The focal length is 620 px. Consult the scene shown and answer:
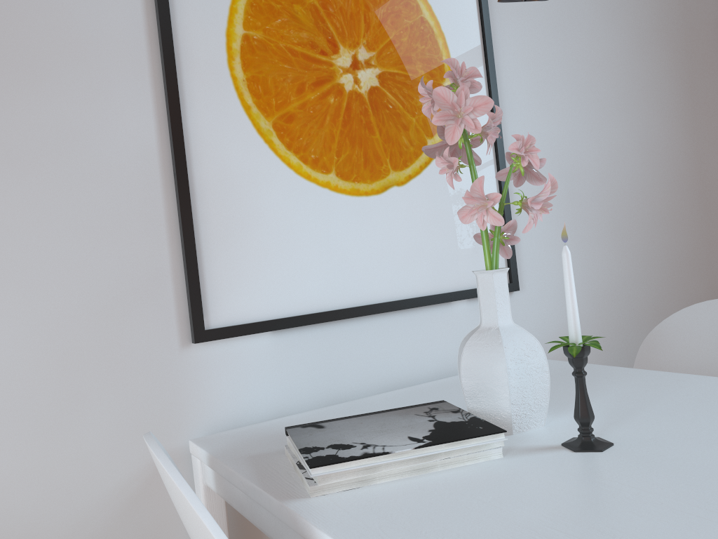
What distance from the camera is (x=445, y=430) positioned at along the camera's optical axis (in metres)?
0.82

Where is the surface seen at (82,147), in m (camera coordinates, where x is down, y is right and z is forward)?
(-0.19, -0.43, 1.04)

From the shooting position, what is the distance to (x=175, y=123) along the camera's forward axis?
1.11 m

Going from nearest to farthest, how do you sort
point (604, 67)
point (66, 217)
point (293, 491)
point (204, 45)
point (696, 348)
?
point (293, 491)
point (66, 217)
point (204, 45)
point (696, 348)
point (604, 67)

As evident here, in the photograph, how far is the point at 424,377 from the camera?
137cm

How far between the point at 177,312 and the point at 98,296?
0.44ft

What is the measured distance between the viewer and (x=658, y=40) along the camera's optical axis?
1.86 m

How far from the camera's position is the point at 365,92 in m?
1.32

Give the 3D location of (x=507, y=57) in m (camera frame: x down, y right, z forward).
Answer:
(-0.51, 0.42, 1.54)

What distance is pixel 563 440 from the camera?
2.80 feet

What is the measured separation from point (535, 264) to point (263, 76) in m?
0.81

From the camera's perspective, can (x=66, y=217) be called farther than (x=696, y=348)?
No

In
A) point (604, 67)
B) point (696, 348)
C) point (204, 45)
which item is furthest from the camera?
point (604, 67)

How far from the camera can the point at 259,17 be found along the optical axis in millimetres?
1206

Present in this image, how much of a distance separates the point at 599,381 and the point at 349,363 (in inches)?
19.0

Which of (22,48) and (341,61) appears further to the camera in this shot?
(341,61)

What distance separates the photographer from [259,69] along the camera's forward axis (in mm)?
1201

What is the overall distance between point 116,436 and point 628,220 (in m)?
1.44

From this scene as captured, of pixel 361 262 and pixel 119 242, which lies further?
pixel 361 262

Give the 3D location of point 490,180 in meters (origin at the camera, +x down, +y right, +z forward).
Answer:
(-0.20, 0.36, 1.48)

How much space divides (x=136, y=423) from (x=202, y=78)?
625mm

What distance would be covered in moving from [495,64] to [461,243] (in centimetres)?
46

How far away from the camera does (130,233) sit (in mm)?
1074
